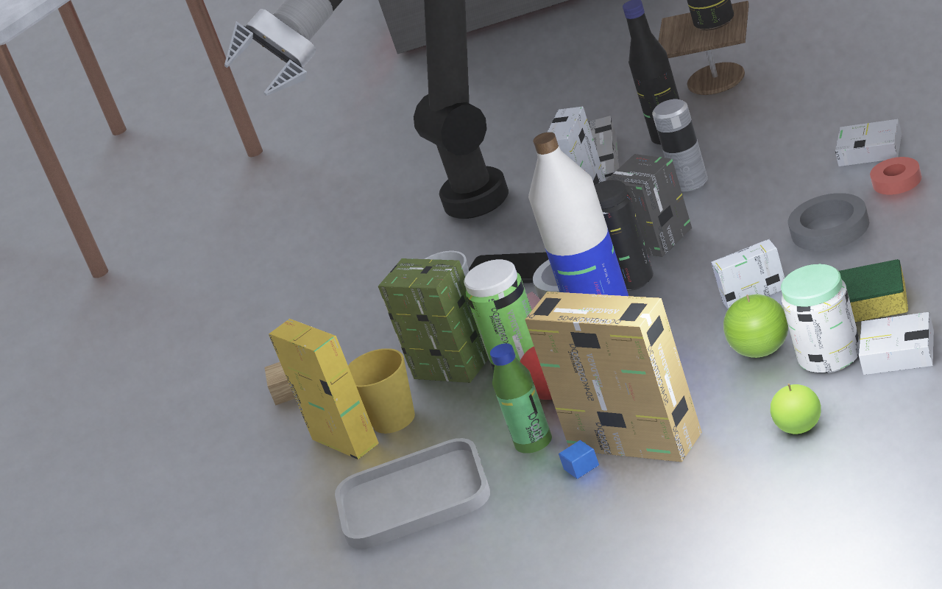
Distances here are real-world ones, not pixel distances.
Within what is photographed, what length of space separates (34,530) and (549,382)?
784 mm

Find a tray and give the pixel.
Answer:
(411, 493)

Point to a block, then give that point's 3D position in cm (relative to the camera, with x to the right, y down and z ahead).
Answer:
(578, 459), at (13.5, 20.7, 276.0)

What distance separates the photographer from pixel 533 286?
3.194m

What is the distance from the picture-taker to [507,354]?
9.133 feet

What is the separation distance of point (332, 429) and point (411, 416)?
0.361 ft

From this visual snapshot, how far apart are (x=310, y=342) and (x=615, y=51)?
1096 millimetres

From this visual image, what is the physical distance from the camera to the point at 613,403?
273.3 centimetres

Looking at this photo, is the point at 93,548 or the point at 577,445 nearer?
the point at 577,445

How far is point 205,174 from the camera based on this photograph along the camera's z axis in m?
3.839

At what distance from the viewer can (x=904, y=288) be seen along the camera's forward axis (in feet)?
9.447

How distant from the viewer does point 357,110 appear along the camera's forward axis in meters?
3.873

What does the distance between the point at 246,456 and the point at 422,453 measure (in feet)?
0.949

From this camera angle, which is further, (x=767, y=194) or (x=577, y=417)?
(x=767, y=194)

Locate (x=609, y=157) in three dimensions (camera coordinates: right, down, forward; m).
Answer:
(0.212, -0.208, 3.369)

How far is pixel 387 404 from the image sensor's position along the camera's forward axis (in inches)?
116.24

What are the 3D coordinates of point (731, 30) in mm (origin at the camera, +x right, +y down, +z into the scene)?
(410, -415, 3476)

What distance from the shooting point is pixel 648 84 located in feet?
11.087

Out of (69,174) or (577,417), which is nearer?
(577,417)
